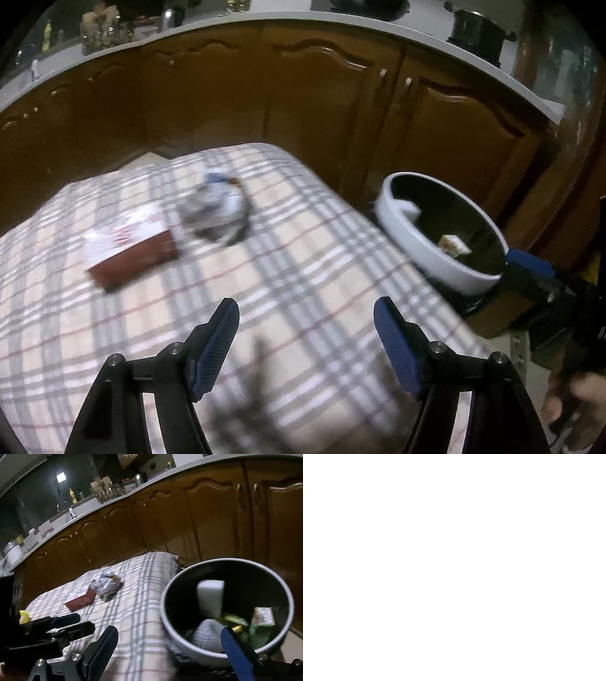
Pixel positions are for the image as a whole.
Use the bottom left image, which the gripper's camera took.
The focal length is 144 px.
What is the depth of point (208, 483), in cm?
47.5
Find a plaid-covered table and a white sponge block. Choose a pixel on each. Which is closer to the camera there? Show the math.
Plaid-covered table: at (137, 628), depth ≈ 20.5 cm
White sponge block: at (211, 597), depth ≈ 24.2 cm
Compare the depths: 20.5 < 24.2
Answer: plaid-covered table
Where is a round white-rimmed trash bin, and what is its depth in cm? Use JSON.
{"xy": [284, 626], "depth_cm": 13.1}
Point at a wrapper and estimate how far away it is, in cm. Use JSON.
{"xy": [105, 585], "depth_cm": 28.2}
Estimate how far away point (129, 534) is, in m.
1.39
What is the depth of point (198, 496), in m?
0.57
